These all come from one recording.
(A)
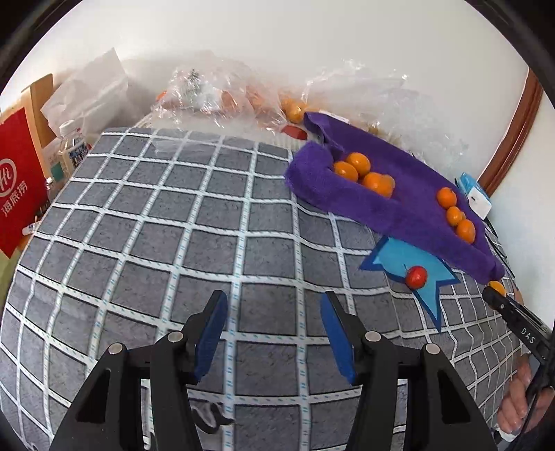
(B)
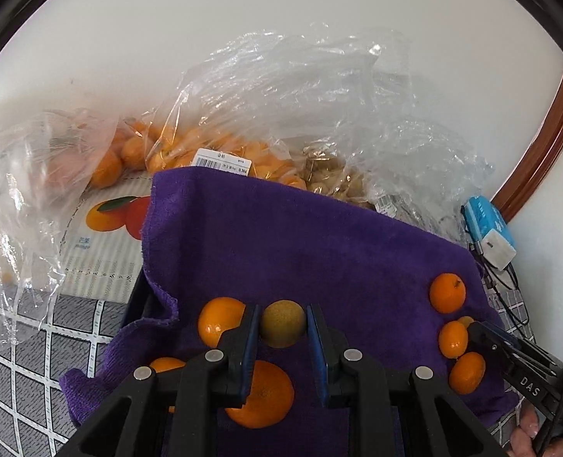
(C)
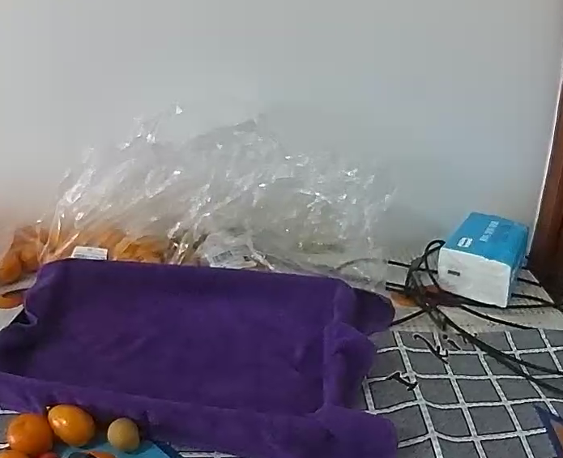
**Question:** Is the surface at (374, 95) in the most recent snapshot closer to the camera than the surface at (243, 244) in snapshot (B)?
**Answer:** No.

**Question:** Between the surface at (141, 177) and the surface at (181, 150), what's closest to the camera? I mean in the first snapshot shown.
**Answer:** The surface at (141, 177).

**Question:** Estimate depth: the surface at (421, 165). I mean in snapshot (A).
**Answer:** 0.319 m.

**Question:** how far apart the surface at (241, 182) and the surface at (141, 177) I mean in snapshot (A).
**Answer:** 0.102 m.

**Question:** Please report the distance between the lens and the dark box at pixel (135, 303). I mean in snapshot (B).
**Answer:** 0.107 m.

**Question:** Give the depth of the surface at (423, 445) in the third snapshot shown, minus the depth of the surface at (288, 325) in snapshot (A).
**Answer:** 0.221 m.

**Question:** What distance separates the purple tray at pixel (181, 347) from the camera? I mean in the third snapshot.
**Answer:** 0.465 m.

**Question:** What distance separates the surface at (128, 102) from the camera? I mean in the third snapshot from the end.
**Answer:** 0.299 m.

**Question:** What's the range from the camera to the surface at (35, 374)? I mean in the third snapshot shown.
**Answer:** 0.422 m.

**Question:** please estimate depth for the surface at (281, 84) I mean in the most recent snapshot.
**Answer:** 0.618 m.

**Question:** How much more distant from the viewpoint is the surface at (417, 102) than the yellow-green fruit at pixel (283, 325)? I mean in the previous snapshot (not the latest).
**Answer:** 0.151 m.

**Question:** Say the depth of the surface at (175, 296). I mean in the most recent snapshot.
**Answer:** 0.536 m.

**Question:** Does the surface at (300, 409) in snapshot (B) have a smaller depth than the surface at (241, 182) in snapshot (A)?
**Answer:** Yes.

